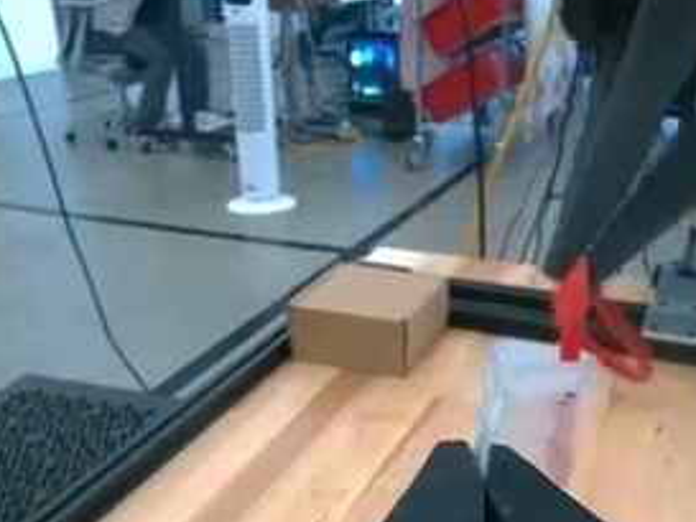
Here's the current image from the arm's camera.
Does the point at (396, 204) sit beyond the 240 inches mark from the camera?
No.
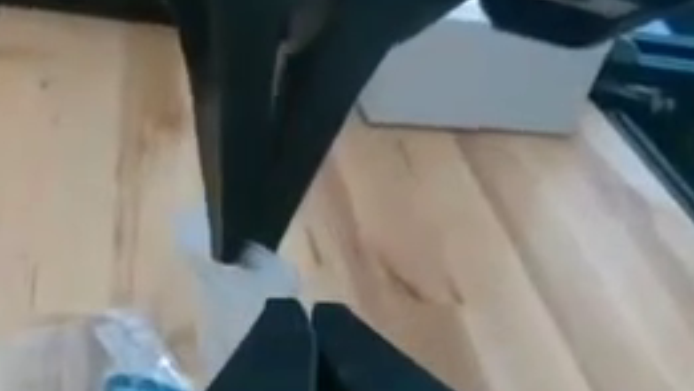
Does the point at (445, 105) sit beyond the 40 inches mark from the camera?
No.
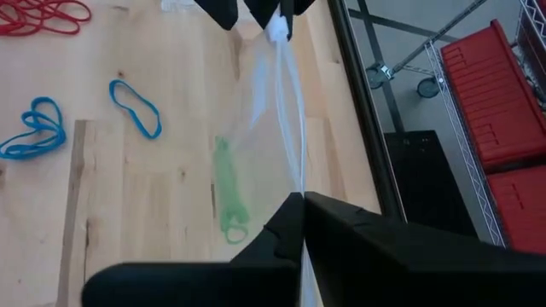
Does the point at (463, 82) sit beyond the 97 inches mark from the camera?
No.
